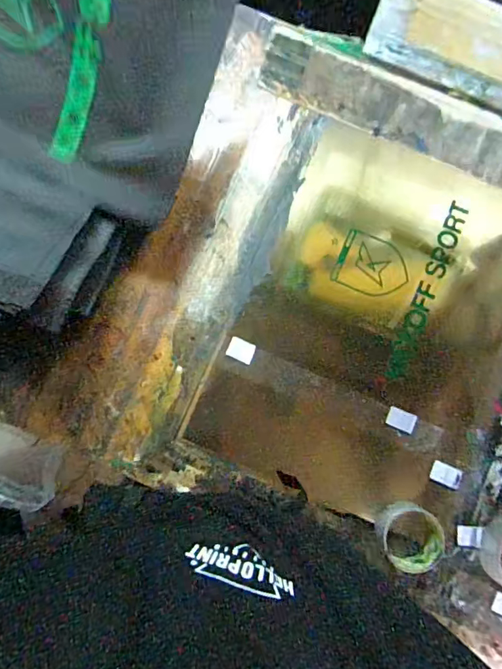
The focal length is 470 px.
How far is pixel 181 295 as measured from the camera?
717 mm

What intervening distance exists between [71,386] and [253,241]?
35.0cm

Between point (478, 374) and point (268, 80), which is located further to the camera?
point (478, 374)

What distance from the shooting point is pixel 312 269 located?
728mm

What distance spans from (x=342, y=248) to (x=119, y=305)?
1.157ft

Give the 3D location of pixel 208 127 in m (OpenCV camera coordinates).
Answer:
(-0.068, -0.334, 0.758)

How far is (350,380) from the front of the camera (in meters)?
0.71

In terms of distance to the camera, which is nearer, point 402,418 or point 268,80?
point 268,80

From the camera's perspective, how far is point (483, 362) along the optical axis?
0.71 m

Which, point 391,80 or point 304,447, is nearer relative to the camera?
point 391,80

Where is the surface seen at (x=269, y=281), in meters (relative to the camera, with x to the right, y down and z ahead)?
(0.029, -0.081, 0.723)

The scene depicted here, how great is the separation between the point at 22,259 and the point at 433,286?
60.2 cm

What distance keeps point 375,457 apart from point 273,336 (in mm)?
234

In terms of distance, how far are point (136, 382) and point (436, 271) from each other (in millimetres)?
485

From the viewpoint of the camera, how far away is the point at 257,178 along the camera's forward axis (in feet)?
2.41

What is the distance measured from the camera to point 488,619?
2.186 feet

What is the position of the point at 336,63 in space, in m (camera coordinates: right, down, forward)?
(0.055, -0.175, 0.303)

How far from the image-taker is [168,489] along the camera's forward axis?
675 mm

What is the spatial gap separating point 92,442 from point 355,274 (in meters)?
0.47

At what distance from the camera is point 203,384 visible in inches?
27.64

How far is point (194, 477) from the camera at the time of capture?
67.9cm
